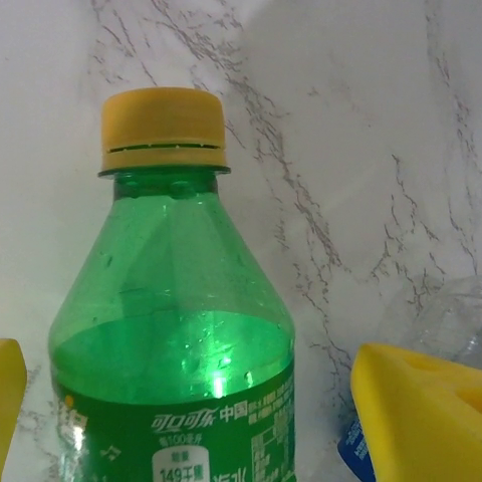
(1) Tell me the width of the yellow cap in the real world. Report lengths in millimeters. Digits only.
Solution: 17
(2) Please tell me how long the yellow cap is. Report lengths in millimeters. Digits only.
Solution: 28
